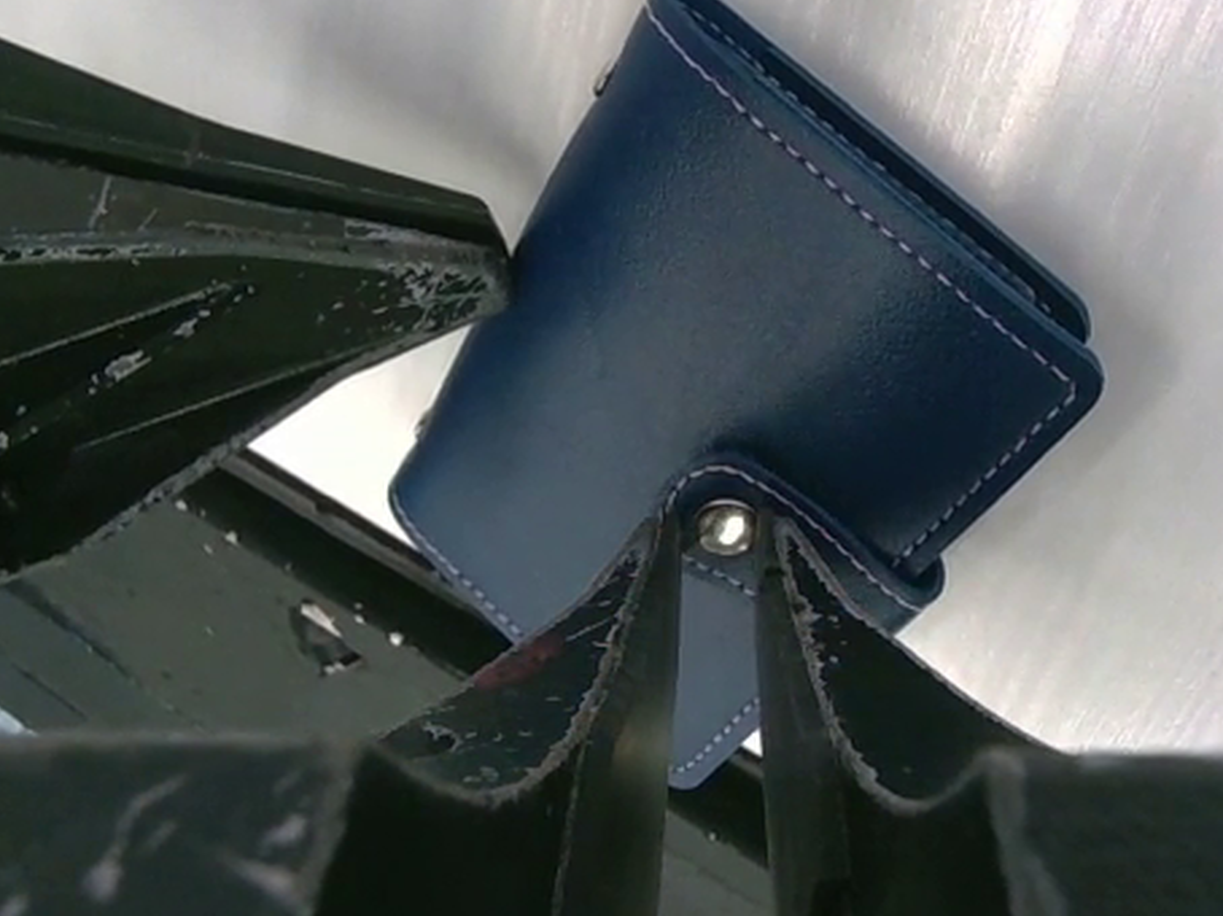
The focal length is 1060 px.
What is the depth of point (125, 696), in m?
0.27
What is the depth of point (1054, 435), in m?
0.13
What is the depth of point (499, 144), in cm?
16.7
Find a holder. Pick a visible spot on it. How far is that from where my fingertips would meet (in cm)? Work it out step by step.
Where the fingertips would meet: at (716, 540), depth ≈ 14.9 cm
Holder: at (744, 321), depth ≈ 14.0 cm
Forward = object depth - fingertip depth = 14.0 - 14.9 = -0.9 cm
Right of the fingertips ≈ 0.4 cm
Down from the fingertips ≈ -3.0 cm
Straight-line distance = √(forward² + right² + down²) = √((-0.9)² + 0.4² + (-3.0)²) = 3.2 cm
